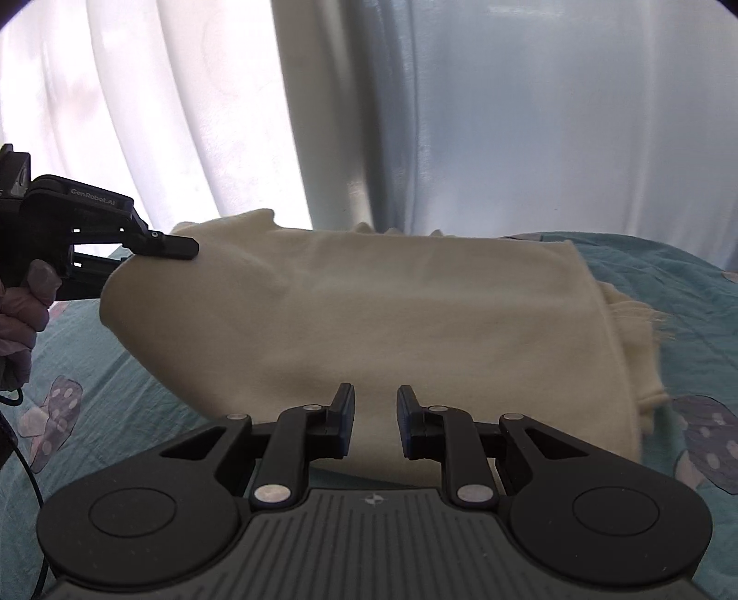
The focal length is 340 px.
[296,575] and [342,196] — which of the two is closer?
[296,575]

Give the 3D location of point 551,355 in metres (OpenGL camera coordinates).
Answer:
(0.122, -0.030, -0.216)

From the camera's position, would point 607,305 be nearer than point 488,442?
No

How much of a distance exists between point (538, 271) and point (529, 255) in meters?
0.028

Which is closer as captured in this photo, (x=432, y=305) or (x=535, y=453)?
(x=535, y=453)

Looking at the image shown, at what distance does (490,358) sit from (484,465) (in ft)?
0.544

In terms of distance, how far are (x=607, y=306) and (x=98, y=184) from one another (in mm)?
841

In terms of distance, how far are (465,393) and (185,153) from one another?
536 mm

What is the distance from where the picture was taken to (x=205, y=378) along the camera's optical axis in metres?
0.175

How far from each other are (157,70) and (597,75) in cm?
61.0

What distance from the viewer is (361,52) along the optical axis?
0.330 metres

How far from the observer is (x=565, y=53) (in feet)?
0.885

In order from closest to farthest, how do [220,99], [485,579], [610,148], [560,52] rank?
[485,579] < [560,52] < [610,148] < [220,99]

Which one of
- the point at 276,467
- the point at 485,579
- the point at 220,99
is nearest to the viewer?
the point at 485,579

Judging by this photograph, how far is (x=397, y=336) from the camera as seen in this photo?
0.242 metres

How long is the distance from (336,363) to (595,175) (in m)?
0.408

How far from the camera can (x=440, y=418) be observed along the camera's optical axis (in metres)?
0.092

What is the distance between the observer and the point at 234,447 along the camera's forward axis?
0.071 metres

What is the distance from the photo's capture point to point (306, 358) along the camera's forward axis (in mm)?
206

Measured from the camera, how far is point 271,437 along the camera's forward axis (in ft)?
0.256

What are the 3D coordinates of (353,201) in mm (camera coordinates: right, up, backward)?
(-30, 156, -465)

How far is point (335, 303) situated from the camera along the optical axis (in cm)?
25.8

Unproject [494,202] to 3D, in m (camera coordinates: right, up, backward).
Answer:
(0.162, 0.150, -0.434)
